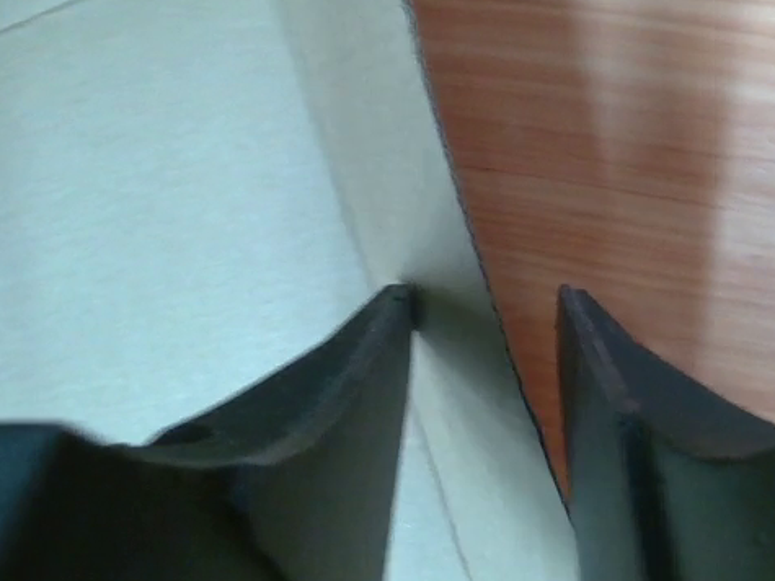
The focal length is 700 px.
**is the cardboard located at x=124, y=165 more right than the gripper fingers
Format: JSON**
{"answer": false}

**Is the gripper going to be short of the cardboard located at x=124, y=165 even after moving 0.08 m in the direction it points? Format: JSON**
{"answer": false}

